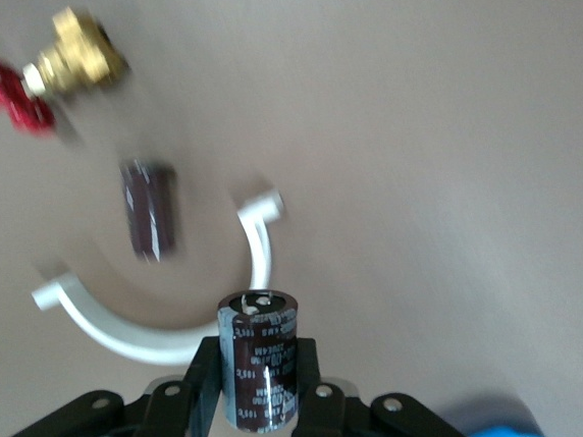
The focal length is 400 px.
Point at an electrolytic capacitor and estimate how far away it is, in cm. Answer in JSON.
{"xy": [256, 360], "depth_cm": 14.0}
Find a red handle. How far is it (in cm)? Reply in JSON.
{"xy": [29, 110], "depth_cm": 23.5}
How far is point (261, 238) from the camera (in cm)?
26.7
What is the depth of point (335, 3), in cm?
23.3
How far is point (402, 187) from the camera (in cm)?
26.7
